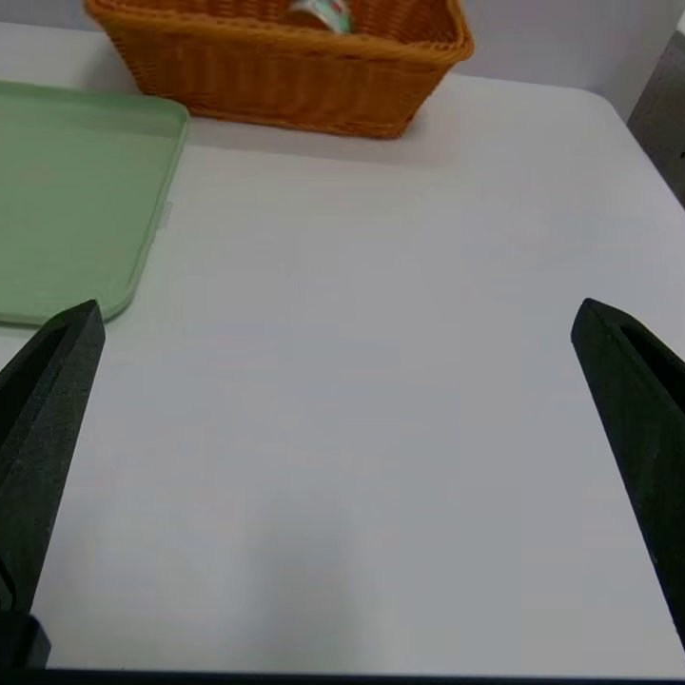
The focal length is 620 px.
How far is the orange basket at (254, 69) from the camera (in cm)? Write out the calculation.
Real span ≈ 24.6 cm
Opposite edges: (129, 68), (449, 68)
Span in pixels = 449 - 129 = 320 px
Depth = focal length * real span / span in pixels = 620 * 24.6 / 320 = 47.7 cm
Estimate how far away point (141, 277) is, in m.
0.37
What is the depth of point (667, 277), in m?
0.42
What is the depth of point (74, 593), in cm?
24.2
